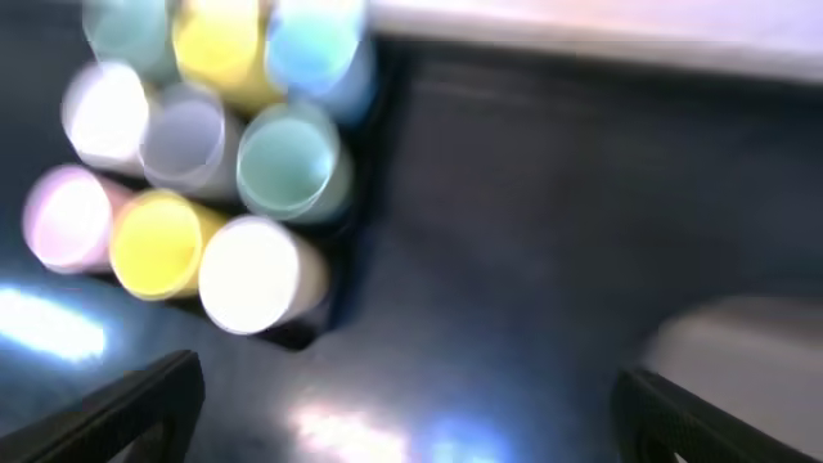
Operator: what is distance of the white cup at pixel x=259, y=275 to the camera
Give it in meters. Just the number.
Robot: 0.284
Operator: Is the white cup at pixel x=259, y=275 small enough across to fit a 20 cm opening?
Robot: yes
